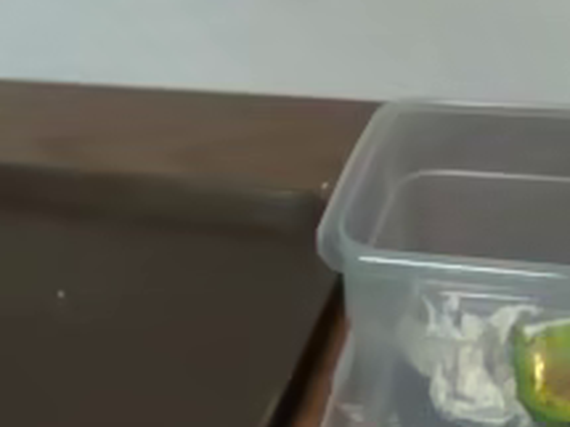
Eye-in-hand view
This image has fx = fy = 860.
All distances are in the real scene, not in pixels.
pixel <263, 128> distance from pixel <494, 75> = 16 cm
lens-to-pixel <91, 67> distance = 68 cm
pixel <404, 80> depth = 60 cm
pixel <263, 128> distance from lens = 59 cm
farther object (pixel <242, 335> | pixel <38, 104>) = Pixel <38, 104>
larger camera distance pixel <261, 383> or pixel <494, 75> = Pixel <494, 75>
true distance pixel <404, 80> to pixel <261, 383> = 31 cm
